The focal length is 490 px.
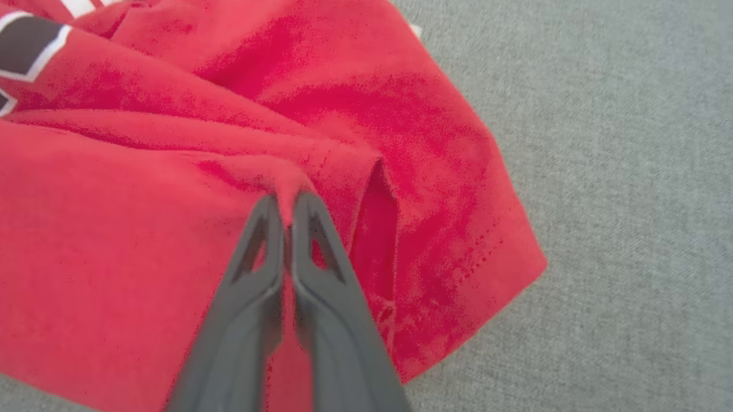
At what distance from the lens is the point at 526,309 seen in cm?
16.0

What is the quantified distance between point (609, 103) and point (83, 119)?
0.637 feet

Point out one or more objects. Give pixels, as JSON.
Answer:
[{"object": "garment", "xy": [47, 199]}]

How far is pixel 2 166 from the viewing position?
4.75 inches

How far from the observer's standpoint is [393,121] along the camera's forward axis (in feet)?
0.53

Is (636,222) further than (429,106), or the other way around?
(636,222)

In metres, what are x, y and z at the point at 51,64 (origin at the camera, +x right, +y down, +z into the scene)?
(-0.103, -0.047, 0.145)

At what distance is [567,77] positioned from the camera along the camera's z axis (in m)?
0.21

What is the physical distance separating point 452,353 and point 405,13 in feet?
0.48

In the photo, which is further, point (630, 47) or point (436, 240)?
point (630, 47)

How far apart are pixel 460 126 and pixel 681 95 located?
4.45 inches

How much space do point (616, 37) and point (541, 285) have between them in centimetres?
12.7

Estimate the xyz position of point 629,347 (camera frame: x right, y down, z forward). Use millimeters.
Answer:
(80, 43, 158)

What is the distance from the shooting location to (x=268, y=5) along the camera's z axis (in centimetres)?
17.1

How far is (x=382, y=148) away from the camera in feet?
0.53

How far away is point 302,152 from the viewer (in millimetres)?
128

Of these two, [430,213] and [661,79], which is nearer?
[430,213]

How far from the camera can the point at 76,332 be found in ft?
0.41
